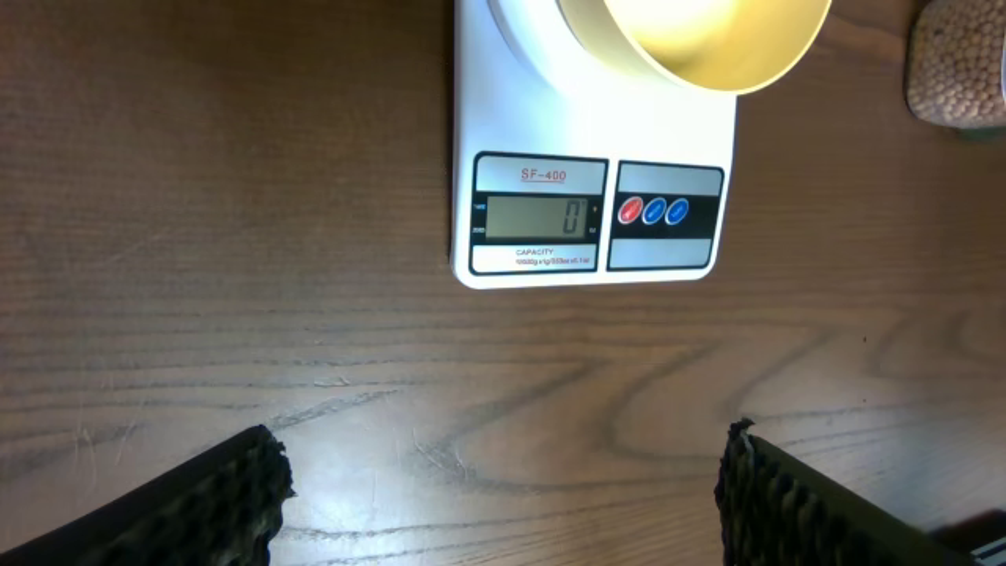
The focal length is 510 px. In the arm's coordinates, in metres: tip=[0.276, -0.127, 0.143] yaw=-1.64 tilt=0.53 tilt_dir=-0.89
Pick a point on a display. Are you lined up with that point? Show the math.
Display: pixel (522, 217)
Spot straight below the gripper: (373, 324)
Gap right in the picture ≈ 0.064 m
Gap up in the picture ≈ 0.050 m
Picture right, in the arm's axes = (cos(yaw), sin(yaw)) = (cos(-1.64), sin(-1.64)) = (-0.069, -0.998)
Picture up, in the arm's axes = (-sin(yaw), cos(yaw)) = (0.998, -0.069)
Move = gap right * picture right + gap up * picture up = 0.064 * (-0.069, -0.998) + 0.050 * (0.998, -0.069) = (0.045, -0.067) m
Target = tip + move = (0.276, -0.127) + (0.045, -0.067) = (0.321, -0.194) m
Distance to move = sqrt(0.045^2 + (-0.067)^2) = 0.081 m
Lined up (within 0.02 m)? 0.081 >= 0.02, so no
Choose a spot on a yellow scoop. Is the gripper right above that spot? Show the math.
Yellow scoop: pixel (720, 46)
Spot straight below the gripper: (373, 324)
Gap right in the picture ≈ 0.146 m
Gap up in the picture ≈ 0.127 m
Picture right, in the arm's axes = (cos(yaw), sin(yaw)) = (cos(-1.64), sin(-1.64)) = (-0.069, -0.998)
Picture up, in the arm's axes = (-sin(yaw), cos(yaw)) = (0.998, -0.069)
Move = gap right * picture right + gap up * picture up = 0.146 * (-0.069, -0.998) + 0.127 * (0.998, -0.069) = (0.117, -0.154) m
Target = tip + move = (0.276, -0.127) + (0.117, -0.154) = (0.393, -0.281) m
Distance to move = sqrt(0.117^2 + (-0.154)^2) = 0.193 m
Lined up (within 0.02 m)? 0.193 >= 0.02, so no
